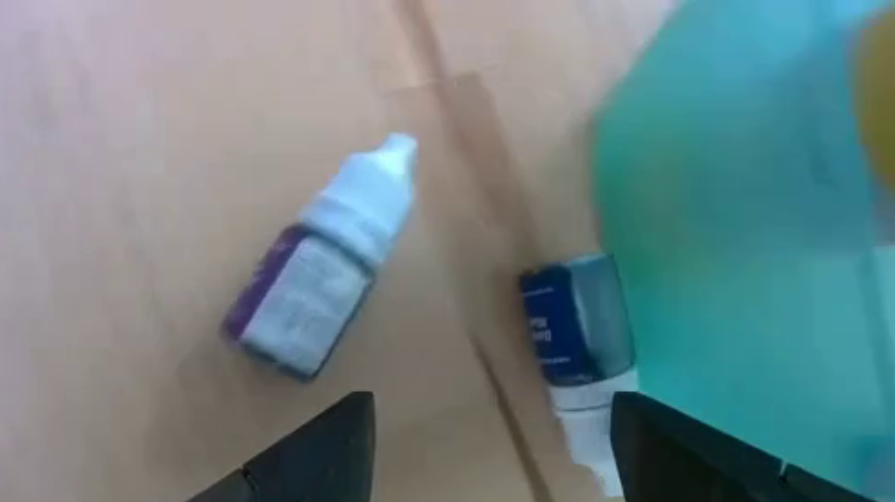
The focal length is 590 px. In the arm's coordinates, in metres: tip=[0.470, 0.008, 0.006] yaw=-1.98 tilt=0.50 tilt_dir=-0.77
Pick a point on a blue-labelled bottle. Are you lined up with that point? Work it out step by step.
Blue-labelled bottle: at (573, 354)
Going straight down, the gripper lands at: (490, 420)
Error right in the picture ≈ 0.013 m
Error up in the picture ≈ 0.013 m
Picture right, in the arm's axes = (cos(yaw), sin(yaw)) = (cos(-1.98), sin(-1.98)) = (-0.398, -0.917)
Picture up, in the arm's axes = (-sin(yaw), cos(yaw)) = (0.917, -0.398)
Move = error right × picture right + error up × picture up = 0.013 × (-0.398, -0.917) + 0.013 × (0.917, -0.398) = (0.007, -0.017) m
Target = tip + move = (0.470, 0.008) + (0.007, -0.017) = (0.477, -0.009) m
Length of the move = √(0.007² + (-0.017)²) = 0.018 m
Lined up (within 0.02 m)? 0.018 < 0.02, so yes
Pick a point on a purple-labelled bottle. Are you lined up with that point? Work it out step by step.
Purple-labelled bottle: at (314, 258)
Going straight down, the gripper lands at: (490, 420)
Error right in the picture ≈ -0.036 m
Error up in the picture ≈ 0.029 m
Picture right, in the arm's axes = (cos(yaw), sin(yaw)) = (cos(-1.98), sin(-1.98)) = (-0.398, -0.917)
Picture up, in the arm's axes = (-sin(yaw), cos(yaw)) = (0.917, -0.398)
Move = error right × picture right + error up × picture up = -0.036 × (-0.398, -0.917) + 0.029 × (0.917, -0.398) = (0.041, 0.021) m
Target = tip + move = (0.470, 0.008) + (0.041, 0.021) = (0.511, 0.029) m
Length of the move = √(0.041² + 0.021²) = 0.046 m
Lined up (within 0.02 m)? 0.046 ≥ 0.02, so no
